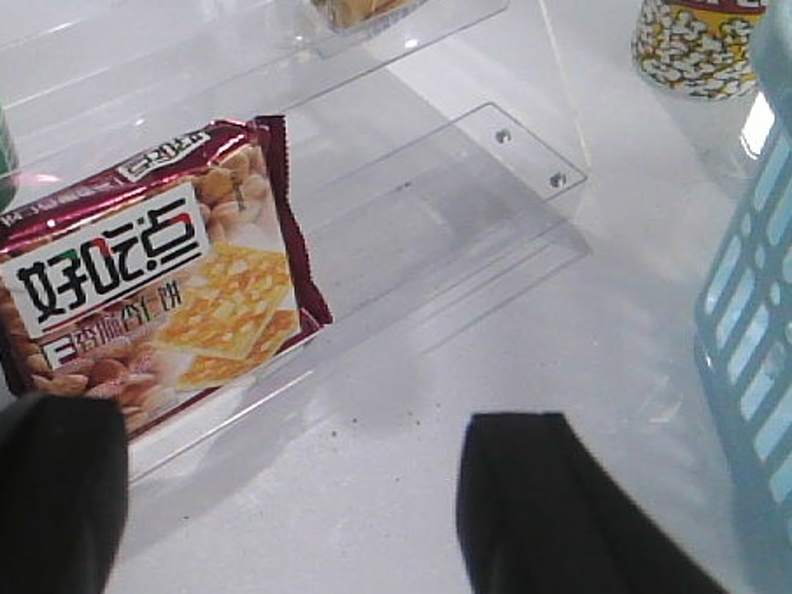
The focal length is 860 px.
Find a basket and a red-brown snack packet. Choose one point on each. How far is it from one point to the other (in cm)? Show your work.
Basket: pixel (782, 302), depth ≈ 34.4 cm
Red-brown snack packet: pixel (148, 284), depth ≈ 34.6 cm
Gap in the image plane ≈ 25.3 cm
Depth gap = 34.6 − 34.4 = 0.2 cm
Straight-line distance = √(gap in the image plane² + depth gap²) = √(25.3² + 0.2²) = 25.3 cm
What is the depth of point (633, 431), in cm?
41.1
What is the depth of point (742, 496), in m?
0.39
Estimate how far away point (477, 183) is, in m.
0.51
